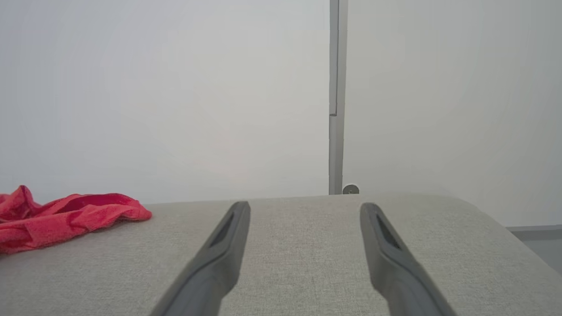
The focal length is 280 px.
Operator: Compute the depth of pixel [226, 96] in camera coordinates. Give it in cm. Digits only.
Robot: 58.3
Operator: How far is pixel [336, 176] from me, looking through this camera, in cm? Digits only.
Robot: 68.1
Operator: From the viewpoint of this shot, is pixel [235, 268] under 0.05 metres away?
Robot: no
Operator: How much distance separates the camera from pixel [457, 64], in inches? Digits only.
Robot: 21.9
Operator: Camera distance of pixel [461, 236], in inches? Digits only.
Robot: 13.3
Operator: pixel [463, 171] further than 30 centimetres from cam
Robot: yes
